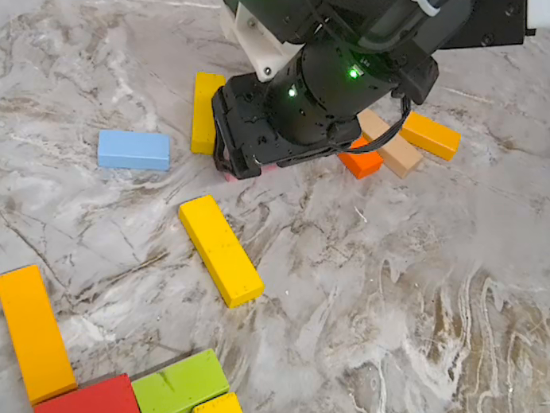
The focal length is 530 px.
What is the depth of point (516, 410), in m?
0.408
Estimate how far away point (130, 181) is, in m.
0.455
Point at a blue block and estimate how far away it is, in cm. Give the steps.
Pixel: (127, 149)
Endpoints: (99, 148), (169, 151)
Size in pixels = √((169 - 99)² + (151 - 148)²) = 70 px
Physical size ≈ 5.8 cm
Depth = focal length × physical size / size in pixels = 530 × 5.8 / 70 = 43.9 cm
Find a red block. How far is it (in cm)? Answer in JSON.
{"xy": [95, 411], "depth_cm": 33.7}
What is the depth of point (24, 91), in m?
0.486
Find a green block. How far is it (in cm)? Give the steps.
Pixel: (169, 391)
Endpoints: (139, 406), (223, 371)
Size in pixels = √((223 - 139)² + (406 - 371)²) = 91 px
Physical size ≈ 5.8 cm
Depth = focal length × physical size / size in pixels = 530 × 5.8 / 91 = 33.8 cm
